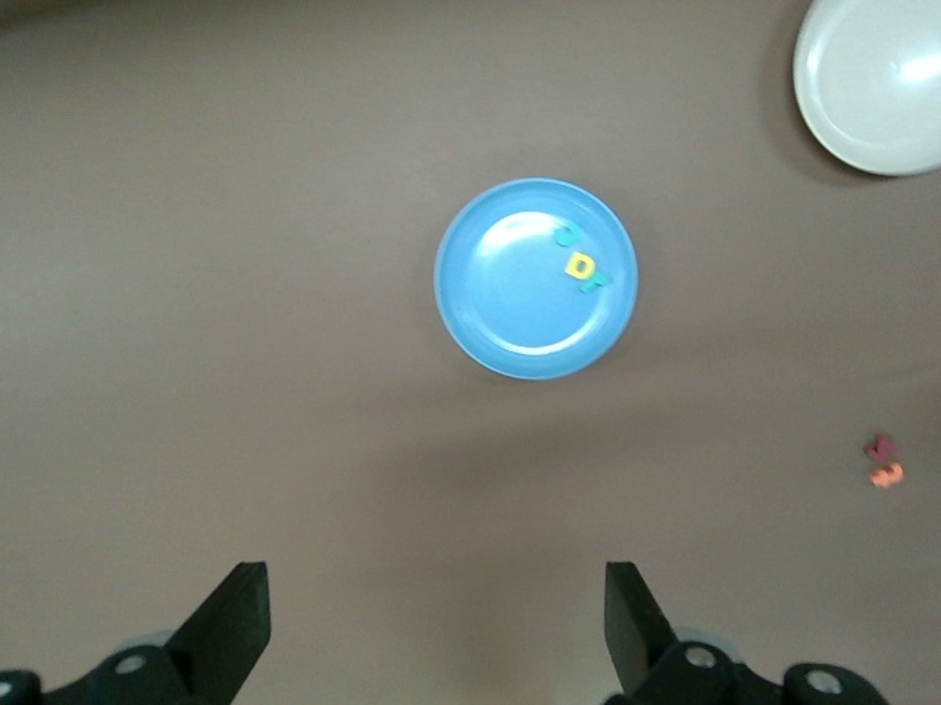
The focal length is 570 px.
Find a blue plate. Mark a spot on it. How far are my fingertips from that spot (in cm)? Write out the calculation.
Where the fingertips would meet: pixel (439, 574), depth: about 16.4 cm
Blue plate: pixel (537, 260), depth: about 57.6 cm
Ahead = object depth - fingertip depth = 57.6 - 16.4 = 41.2 cm
Right of the fingertips: about 7.3 cm
Down from the fingertips: about -16.2 cm
Straight-line distance = sqrt(ahead^2 + right^2 + down^2) = sqrt(41.2^2 + 7.3^2 + (-16.2)^2) = 44.9 cm
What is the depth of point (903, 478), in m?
0.598
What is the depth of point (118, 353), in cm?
62.7
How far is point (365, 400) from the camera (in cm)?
61.9
